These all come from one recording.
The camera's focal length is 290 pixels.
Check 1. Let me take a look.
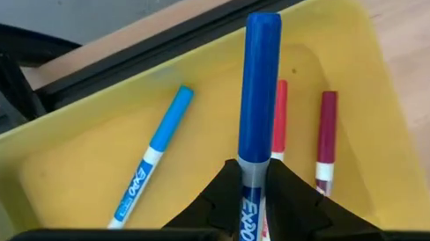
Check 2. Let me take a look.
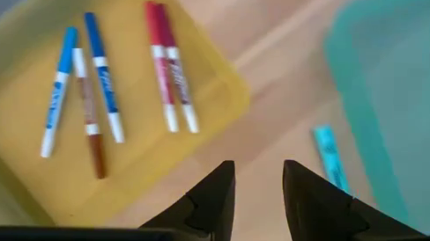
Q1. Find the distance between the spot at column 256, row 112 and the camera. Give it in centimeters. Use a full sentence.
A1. Relative to the camera, the spot at column 256, row 112 sits at a depth of 30.2 cm.

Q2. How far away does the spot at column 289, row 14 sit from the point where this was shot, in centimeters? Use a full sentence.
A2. The spot at column 289, row 14 lies at roughly 30.4 cm from the camera.

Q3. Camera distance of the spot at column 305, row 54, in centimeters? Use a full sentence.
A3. The spot at column 305, row 54 is at a depth of 30.3 cm.

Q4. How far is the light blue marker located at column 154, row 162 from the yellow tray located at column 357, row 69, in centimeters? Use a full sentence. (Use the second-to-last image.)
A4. The actual distance between the light blue marker located at column 154, row 162 and the yellow tray located at column 357, row 69 is close to 15.0 cm.

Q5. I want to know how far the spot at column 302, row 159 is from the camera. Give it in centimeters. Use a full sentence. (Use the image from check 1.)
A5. The camera is separated from the spot at column 302, row 159 by 19.4 cm.

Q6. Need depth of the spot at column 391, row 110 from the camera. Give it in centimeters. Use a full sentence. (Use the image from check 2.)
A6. In camera coordinates, the spot at column 391, row 110 has a depth of 30.0 cm.

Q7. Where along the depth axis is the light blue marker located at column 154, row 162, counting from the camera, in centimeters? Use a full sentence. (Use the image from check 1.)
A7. The light blue marker located at column 154, row 162 has a depth from the camera of 19.8 cm.

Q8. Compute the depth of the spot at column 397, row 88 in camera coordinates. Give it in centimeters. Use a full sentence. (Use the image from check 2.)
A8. From where the picture was taken, the spot at column 397, row 88 is about 30.0 cm away.

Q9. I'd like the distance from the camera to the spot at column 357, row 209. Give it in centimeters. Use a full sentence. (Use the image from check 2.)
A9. The camera sees the spot at column 357, row 209 at a depth of 6.5 cm.

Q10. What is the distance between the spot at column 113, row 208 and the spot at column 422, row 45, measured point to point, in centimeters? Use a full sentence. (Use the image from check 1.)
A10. From the spot at column 113, row 208 to the spot at column 422, row 45 it is 24.1 cm.

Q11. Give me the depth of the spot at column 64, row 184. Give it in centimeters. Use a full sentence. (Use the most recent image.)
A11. From the look of it, the spot at column 64, row 184 is 29.9 cm from the camera.

